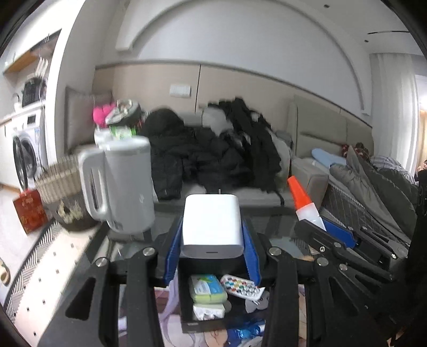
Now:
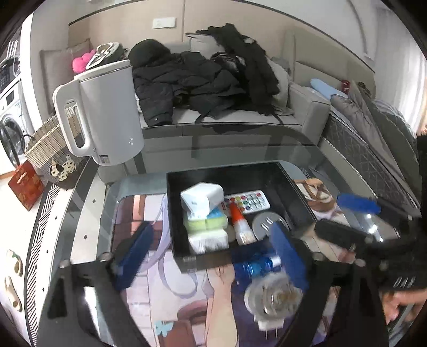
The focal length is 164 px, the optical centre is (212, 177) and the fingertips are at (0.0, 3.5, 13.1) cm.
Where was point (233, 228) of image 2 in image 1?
[230, 302]
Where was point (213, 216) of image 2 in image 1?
[216, 292]
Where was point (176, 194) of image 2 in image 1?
[185, 272]
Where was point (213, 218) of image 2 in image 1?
[215, 294]
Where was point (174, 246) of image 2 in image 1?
[181, 312]
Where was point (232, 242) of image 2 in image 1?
[228, 312]
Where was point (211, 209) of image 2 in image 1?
[215, 287]
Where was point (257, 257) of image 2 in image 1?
[247, 325]
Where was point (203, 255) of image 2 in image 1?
[202, 321]
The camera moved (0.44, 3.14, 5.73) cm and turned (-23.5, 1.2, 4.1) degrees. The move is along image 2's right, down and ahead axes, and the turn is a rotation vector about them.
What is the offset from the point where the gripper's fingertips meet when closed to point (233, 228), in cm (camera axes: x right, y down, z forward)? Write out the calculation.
Same point in image 1: (230, 302)
Lens distortion: too large to triangulate
Estimated depth ≈ 22.5 cm
Right of the camera ≈ 3.0 cm
Down from the camera ≈ 7.3 cm
From the fingertips = (right, down, depth) - fingertips = (3.0, 7.3, 22.5) - (0.0, 3.5, 13.1) = (3.0, 3.8, 9.4) cm
Between the fingers? no
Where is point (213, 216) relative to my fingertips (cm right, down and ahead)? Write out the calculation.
Same point in image 1: (216, 292)
Lens distortion: too large to triangulate
Estimated depth ≈ 19.3 cm
Right of the camera = (x - centre x) * depth / focal length = (213 - 212) * 19.3 / 164 = 0.1 cm
Down from the camera = (y - centre y) * depth / focal length = (216 - 177) * 19.3 / 164 = 4.6 cm
From the fingertips = (right, down, depth) - fingertips = (0.1, 4.6, 19.3) - (0.0, 3.5, 13.1) = (0.1, 1.1, 6.2) cm
Between the fingers? no
